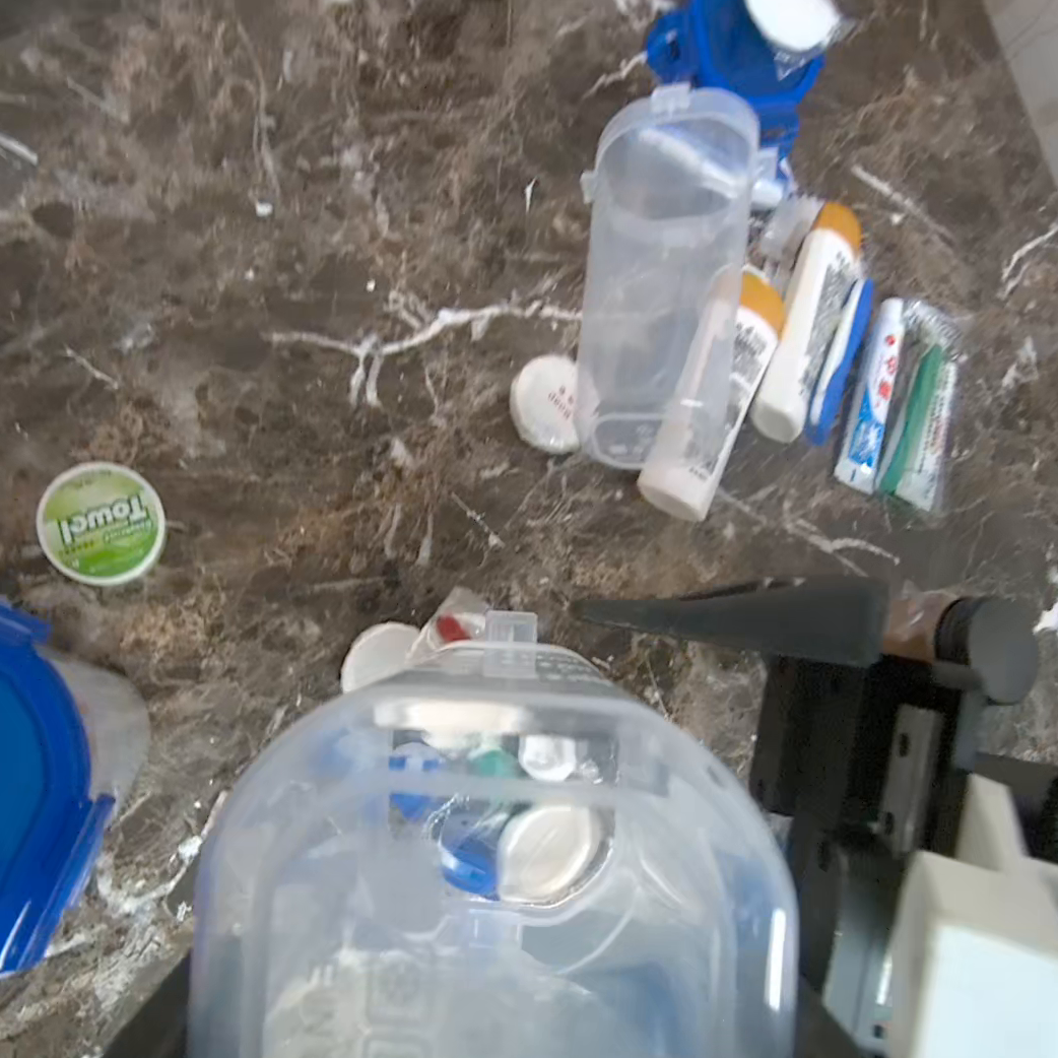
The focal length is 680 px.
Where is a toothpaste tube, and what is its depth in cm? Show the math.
Location: (861, 454)
Edge pixels: (854, 487), (896, 297)
Size in the image = √((896 - 854)² + (487 - 297)²) = 195 px
Real size ≈ 10.8 cm
Distance = focal length · real size / size in the image = 680 · 10.8 / 195 = 37.7 cm
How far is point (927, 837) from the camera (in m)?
0.176
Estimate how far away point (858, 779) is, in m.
0.193
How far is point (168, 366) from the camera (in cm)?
29.5
